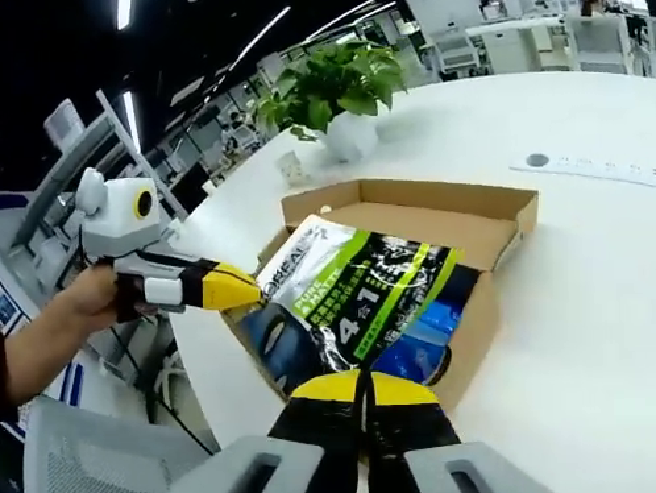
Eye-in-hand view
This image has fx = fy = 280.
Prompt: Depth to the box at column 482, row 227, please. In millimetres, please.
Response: About 291 millimeters.

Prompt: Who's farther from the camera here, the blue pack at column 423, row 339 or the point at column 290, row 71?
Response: The point at column 290, row 71.

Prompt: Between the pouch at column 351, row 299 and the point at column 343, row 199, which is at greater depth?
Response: The point at column 343, row 199.

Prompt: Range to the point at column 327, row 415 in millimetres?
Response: About 70 millimeters.

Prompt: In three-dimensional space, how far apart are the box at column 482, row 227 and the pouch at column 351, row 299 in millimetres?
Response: About 215 millimeters.

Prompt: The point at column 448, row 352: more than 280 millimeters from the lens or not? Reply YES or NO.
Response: NO.

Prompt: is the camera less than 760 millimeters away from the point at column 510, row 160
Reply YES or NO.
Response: YES.

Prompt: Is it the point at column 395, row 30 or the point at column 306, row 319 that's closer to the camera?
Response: The point at column 306, row 319.

